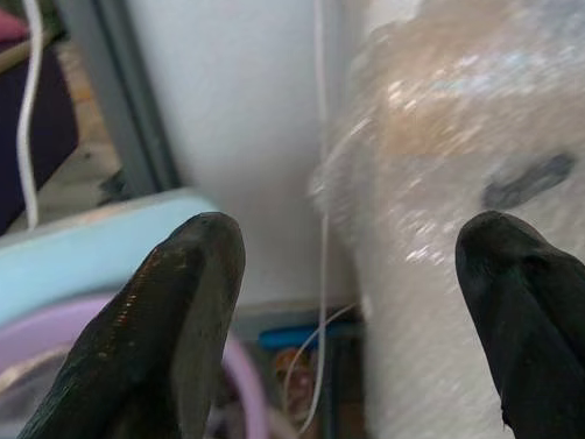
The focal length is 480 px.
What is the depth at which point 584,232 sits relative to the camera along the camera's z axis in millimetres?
278

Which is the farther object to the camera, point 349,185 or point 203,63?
point 203,63

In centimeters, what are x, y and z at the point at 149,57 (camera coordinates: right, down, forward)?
(-23.9, -27.3, 80.1)

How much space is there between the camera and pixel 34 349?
1.583 ft

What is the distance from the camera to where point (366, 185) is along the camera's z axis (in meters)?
0.293

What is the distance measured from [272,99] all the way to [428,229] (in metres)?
0.602

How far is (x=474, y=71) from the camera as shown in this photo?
25.6cm

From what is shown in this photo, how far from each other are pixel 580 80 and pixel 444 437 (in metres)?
0.322

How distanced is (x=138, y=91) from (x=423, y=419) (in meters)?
0.659

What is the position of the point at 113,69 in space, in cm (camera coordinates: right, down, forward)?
(-28.2, -23.8, 75.6)

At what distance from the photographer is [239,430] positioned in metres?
0.379

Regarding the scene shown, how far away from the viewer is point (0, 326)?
0.507 meters

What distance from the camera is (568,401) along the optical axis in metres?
0.063

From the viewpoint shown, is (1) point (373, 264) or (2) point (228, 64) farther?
(2) point (228, 64)

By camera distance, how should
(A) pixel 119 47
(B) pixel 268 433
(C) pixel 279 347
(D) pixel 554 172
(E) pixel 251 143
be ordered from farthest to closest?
(C) pixel 279 347, (E) pixel 251 143, (A) pixel 119 47, (B) pixel 268 433, (D) pixel 554 172

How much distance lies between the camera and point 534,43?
250 millimetres

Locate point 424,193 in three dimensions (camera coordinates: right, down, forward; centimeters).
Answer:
(8.0, -1.6, 28.3)

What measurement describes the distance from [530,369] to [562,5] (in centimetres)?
25.0

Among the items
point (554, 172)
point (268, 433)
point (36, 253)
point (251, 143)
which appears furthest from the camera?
point (251, 143)

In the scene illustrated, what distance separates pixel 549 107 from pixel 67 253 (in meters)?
0.462

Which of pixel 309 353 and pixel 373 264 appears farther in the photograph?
pixel 309 353

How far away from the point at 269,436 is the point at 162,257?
0.350 meters

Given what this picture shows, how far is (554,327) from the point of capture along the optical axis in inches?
2.54
